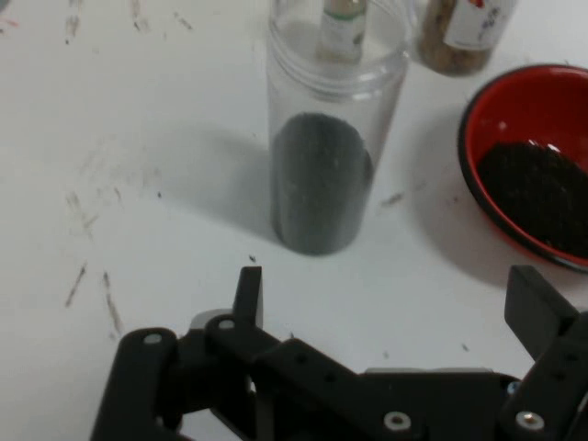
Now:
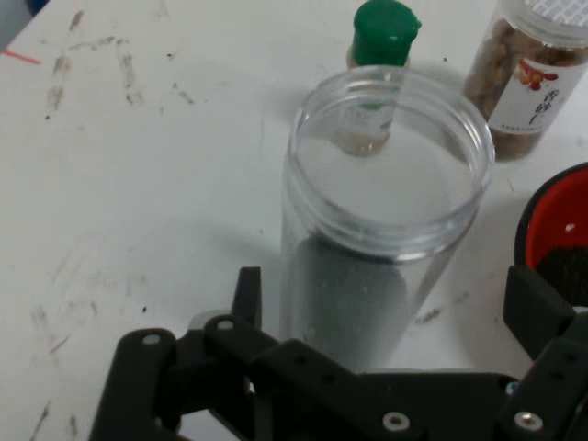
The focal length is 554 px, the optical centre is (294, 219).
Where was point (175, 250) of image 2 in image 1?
[181, 149]
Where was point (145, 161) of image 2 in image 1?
[153, 78]
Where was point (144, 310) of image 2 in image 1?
[159, 195]
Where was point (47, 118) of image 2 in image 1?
[66, 42]
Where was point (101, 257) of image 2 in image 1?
[120, 155]
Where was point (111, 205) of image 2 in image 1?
[126, 113]
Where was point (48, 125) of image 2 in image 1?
[68, 48]
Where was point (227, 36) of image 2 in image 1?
out of view
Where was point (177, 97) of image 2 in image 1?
[178, 24]
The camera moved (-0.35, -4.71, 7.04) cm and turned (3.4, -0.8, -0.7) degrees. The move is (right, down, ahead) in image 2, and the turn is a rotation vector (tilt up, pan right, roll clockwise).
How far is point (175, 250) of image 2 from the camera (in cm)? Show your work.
Same point in image 1: (181, 149)
Lens distortion: small
Without the rotation = (181, 149) rotated by (-3.4, 0.8, 0.7) degrees = (190, 181)
Shift in y = 181 - 250 = -69 px
Pixels from centre = 181 - 219 = -38 px
Depth = (focal length * move down - pixels from centre * move ahead) / shift = (554 * (-4.71) - (-38) * 7.04) / (-69) = (-2609.34 - (-267.52)) / (-69) = -2341.82 / (-69) = 33.9 cm
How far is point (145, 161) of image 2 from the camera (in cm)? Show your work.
Same point in image 1: (153, 78)
Lens distortion: small
Without the rotation = (153, 78) rotated by (-3.4, 0.8, 0.7) degrees = (165, 111)
Shift in y = 111 - 161 = -50 px
Pixels from centre = 111 - 219 = -108 px
Depth = (focal length * move down - pixels from centre * move ahead) / shift = (554 * (-4.71) - (-108) * 7.04) / (-50) = (-2609.34 - (-760.32)) / (-50) = -1849.02 / (-50) = 37.0 cm
